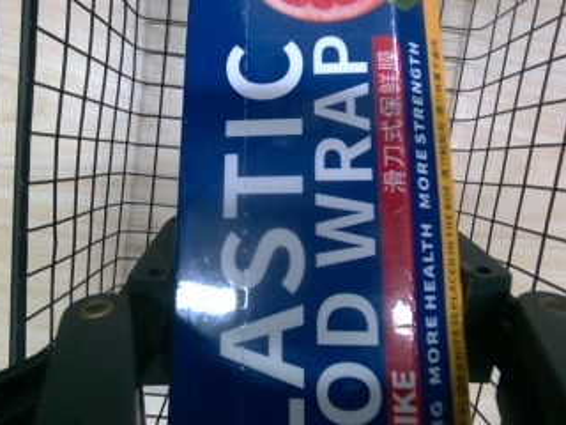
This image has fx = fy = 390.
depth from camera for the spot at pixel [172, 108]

around 16.5 cm

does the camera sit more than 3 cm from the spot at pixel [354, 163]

yes

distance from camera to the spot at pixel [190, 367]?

around 6.5 cm

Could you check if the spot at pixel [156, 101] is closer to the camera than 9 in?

yes

